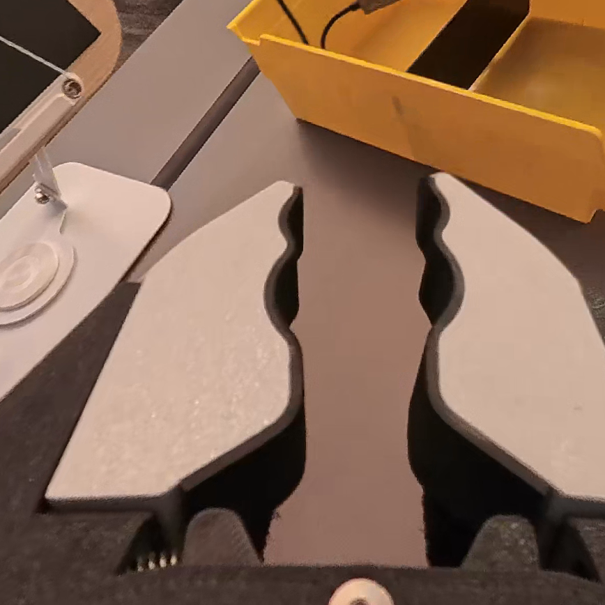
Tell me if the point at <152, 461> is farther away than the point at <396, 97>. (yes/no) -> No.
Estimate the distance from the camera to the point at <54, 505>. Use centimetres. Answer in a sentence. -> Along the camera's viewing axis, the point at <54, 505> is 6.9 cm out.
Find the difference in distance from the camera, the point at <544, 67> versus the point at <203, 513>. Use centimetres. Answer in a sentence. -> Measured from the camera, the point at <544, 67> sits behind the point at <203, 513> by 34.4 cm.
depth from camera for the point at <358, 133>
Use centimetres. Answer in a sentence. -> The point at <358, 133> appears at a camera distance of 42.6 cm.
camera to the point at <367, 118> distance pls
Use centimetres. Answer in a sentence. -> Relative to the camera, the point at <367, 118> sits at a depth of 39.7 cm.
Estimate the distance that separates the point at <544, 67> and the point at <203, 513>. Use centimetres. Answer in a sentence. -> The point at <544, 67> and the point at <203, 513> are 45.4 cm apart.
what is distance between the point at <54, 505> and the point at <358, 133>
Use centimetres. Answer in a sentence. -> The straight-line distance between the point at <54, 505> and the point at <358, 133> is 39.8 cm.
